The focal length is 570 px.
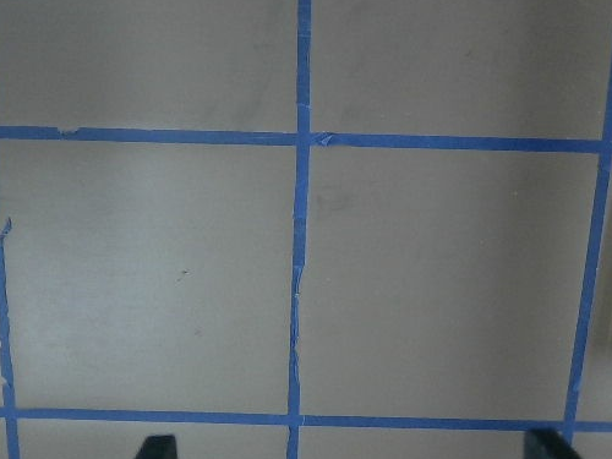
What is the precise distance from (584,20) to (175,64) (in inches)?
12.13

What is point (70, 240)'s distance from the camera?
45.8 cm

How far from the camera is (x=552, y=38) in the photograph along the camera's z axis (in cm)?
42.9

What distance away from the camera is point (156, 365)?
47.9 cm

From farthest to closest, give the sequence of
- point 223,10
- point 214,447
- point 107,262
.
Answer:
point 214,447
point 107,262
point 223,10

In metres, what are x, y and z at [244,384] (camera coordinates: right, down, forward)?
(-0.053, 0.133, 0.483)

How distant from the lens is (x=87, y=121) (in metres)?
0.44

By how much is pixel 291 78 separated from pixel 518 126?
0.18 m

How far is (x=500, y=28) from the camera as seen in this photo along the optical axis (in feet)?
1.40

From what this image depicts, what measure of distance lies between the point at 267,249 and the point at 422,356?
16.0 centimetres

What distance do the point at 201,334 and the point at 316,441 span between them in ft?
0.45

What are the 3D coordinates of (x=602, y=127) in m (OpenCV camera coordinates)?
(0.230, -0.079, 0.442)

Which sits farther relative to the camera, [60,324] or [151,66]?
[60,324]

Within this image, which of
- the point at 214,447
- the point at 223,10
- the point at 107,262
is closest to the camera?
the point at 223,10

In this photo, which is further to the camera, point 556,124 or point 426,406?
point 426,406

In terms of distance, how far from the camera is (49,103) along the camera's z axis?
438 mm

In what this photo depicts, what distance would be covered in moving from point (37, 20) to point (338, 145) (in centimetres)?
24.4

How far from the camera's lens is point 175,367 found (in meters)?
0.48

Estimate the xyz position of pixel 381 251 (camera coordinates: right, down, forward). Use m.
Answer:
(0.061, 0.018, 0.461)

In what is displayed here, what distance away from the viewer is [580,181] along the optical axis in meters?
0.45

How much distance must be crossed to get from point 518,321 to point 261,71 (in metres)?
0.29

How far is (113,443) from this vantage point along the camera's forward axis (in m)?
0.49

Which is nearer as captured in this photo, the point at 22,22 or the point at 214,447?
the point at 22,22
